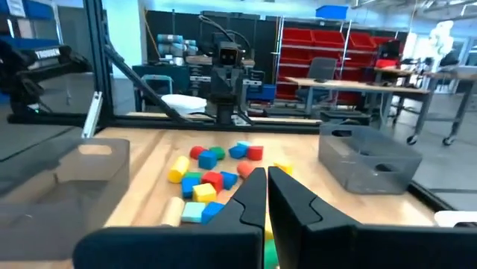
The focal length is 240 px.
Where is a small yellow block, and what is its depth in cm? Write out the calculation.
Location: (204, 193)
Endpoints: (193, 193), (215, 193)
Size in the image = 215 - 193 = 22 px
Real size ~ 3.5 cm
Depth = focal length * real size / size in the image = 240 * 3.5 / 22 = 38.2 cm
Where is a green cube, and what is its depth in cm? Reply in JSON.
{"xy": [216, 149], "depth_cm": 56.5}
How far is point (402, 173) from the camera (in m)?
0.442
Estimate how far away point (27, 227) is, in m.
0.266
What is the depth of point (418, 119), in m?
3.171
